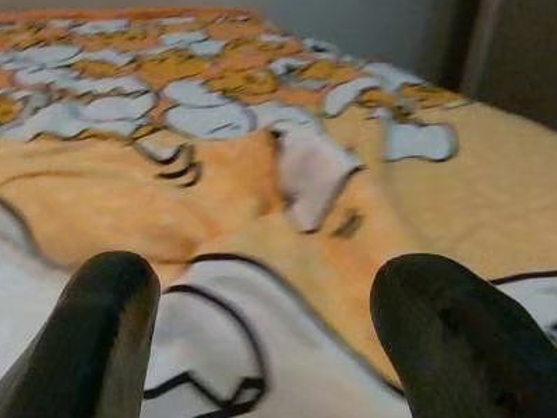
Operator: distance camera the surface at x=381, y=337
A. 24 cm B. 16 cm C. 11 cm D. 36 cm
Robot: C.
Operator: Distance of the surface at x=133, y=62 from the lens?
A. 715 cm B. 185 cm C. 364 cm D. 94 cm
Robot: D.
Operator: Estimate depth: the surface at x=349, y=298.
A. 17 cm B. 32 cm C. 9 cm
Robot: B.
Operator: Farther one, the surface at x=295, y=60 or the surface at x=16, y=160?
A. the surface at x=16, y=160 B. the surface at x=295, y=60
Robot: B.
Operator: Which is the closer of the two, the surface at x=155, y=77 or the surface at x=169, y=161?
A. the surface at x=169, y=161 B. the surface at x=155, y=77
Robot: A.
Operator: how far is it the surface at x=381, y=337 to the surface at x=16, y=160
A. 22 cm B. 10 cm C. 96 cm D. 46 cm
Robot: D.
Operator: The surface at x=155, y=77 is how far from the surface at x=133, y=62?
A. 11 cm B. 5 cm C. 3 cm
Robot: A.
